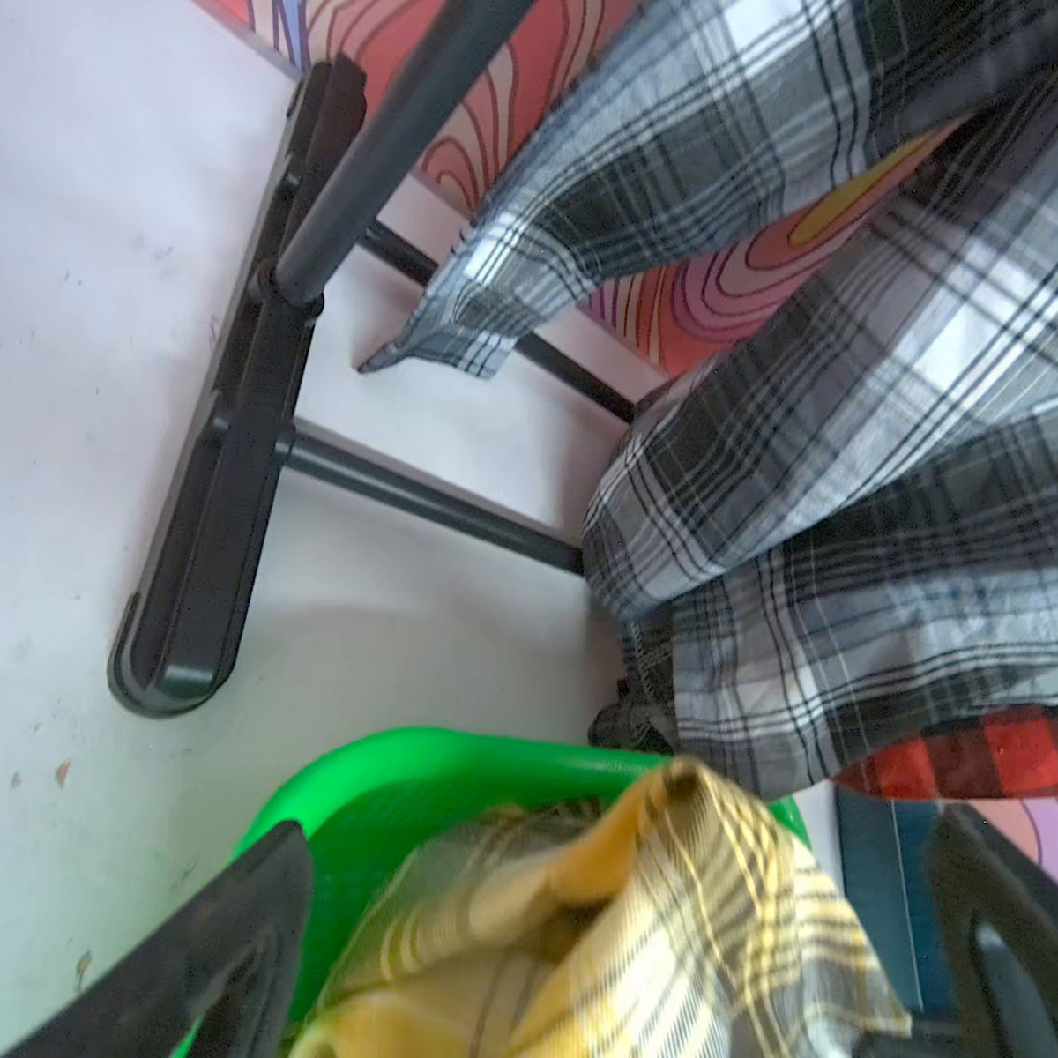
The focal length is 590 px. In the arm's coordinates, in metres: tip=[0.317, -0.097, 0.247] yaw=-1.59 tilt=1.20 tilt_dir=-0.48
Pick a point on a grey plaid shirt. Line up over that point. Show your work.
Grey plaid shirt: at (1054, 465)
Spot straight below the gripper: (150, 869)
Gap right in the picture ≈ 0.225 m
Gap up in the picture ≈ 0.149 m
Picture right, in the arm's axes = (cos(yaw), sin(yaw)) = (cos(-1.59), sin(-1.59)) = (-0.019, -1.000)
Picture up, in the arm's axes = (-sin(yaw), cos(yaw)) = (1.000, -0.019)
Move = gap right · picture right + gap up · picture up = 0.225 · (-0.019, -1.000) + 0.149 · (1.000, -0.019) = (0.145, -0.228) m
Target = tip + move = (0.317, -0.097) + (0.145, -0.228) = (0.462, -0.325) m
Distance to move = √(0.145² + (-0.228)²) = 0.270 m
Lined up to begin with (within 0.02 m)? 0.270 ≥ 0.02, so no
